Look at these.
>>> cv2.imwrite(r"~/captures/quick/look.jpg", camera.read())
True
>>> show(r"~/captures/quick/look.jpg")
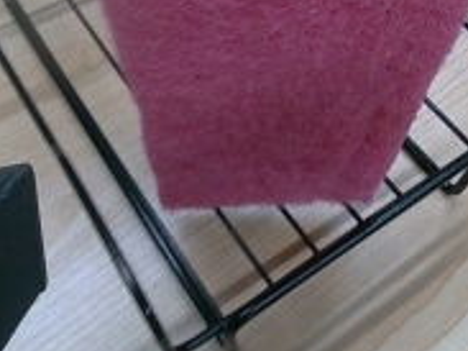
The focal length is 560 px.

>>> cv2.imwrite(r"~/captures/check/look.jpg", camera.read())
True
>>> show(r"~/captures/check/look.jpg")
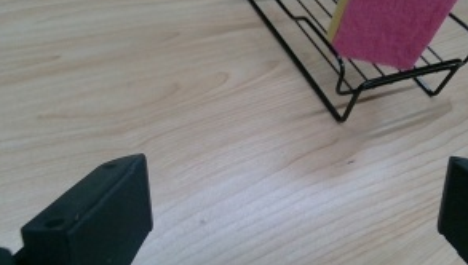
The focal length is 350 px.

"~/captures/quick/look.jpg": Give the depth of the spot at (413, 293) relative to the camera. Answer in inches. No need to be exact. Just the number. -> 8
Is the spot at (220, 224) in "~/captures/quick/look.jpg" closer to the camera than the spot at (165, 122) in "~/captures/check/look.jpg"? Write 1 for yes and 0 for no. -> 1
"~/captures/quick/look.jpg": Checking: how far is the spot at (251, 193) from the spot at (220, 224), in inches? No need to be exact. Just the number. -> 2
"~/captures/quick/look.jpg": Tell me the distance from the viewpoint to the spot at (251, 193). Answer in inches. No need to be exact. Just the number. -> 7
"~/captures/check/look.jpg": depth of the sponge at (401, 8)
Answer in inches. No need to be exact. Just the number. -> 9
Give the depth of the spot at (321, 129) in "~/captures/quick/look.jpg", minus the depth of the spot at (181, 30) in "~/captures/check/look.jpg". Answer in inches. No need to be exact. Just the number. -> -7
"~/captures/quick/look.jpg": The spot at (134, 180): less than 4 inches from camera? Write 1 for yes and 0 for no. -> 0
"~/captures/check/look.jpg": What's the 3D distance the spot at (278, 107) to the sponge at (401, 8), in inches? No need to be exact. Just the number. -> 4
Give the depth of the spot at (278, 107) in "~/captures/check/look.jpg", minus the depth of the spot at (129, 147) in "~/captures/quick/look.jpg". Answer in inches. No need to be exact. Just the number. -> 2
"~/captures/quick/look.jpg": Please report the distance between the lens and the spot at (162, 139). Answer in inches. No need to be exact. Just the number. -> 5
